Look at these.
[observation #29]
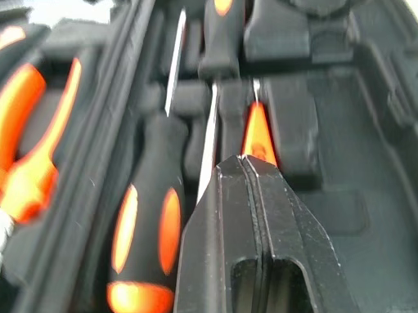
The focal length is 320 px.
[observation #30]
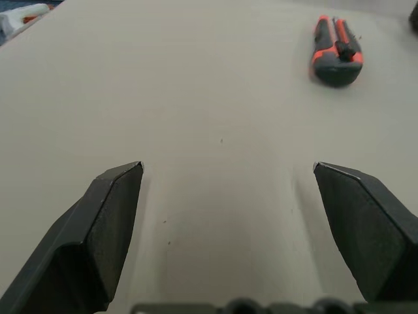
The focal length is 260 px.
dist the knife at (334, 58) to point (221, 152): 12.6 cm
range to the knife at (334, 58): 19.3 cm
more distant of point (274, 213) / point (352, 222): point (274, 213)
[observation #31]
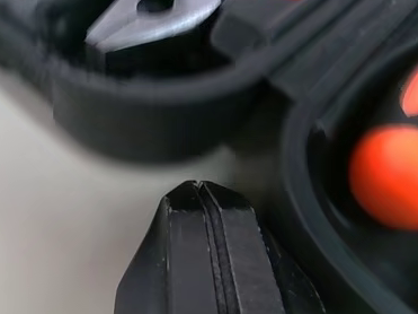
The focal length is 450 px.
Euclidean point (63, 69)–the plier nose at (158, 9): 2.5 cm
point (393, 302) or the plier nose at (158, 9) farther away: the plier nose at (158, 9)
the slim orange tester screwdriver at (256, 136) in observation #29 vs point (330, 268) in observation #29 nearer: point (330, 268) in observation #29
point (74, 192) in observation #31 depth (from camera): 9.7 cm
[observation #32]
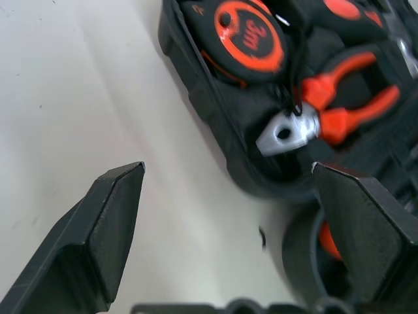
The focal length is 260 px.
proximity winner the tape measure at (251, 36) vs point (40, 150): point (40, 150)
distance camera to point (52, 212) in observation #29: 13.0 cm
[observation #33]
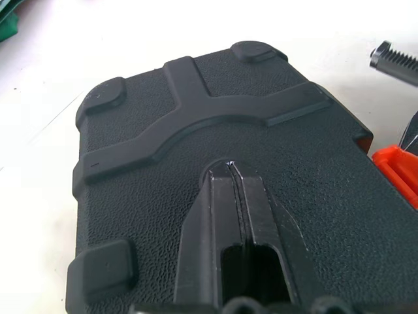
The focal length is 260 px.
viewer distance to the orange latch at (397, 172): 10.2 cm
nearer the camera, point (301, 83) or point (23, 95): point (301, 83)
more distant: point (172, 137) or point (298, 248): point (172, 137)
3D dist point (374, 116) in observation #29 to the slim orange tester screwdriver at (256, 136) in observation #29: 5.7 cm
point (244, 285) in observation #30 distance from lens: 9.6 cm
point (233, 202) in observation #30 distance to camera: 11.8 cm
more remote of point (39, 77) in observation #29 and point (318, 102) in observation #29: point (39, 77) in observation #29
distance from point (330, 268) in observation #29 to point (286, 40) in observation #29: 14.2 cm
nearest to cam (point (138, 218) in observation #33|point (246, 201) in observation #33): point (246, 201) in observation #33
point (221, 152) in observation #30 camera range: 13.8 cm
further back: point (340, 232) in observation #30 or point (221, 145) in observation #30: point (221, 145) in observation #30
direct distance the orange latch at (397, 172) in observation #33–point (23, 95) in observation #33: 32.6 cm
